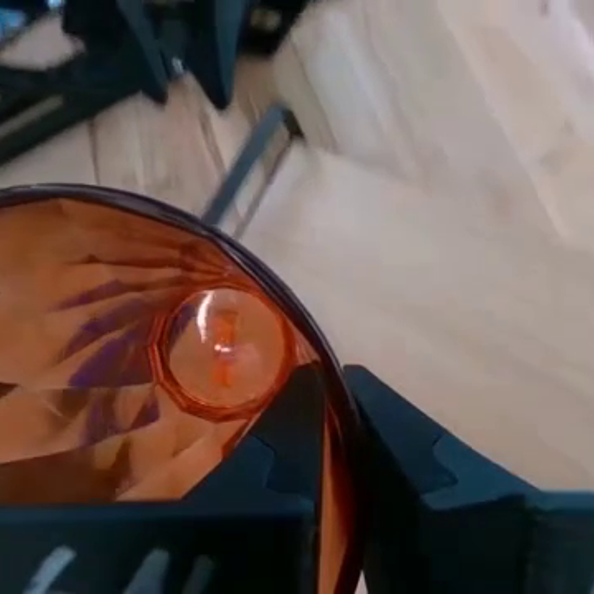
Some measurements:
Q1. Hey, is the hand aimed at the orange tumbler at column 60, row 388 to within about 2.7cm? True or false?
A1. False

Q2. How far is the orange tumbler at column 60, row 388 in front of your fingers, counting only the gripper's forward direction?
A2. Roughly 2cm

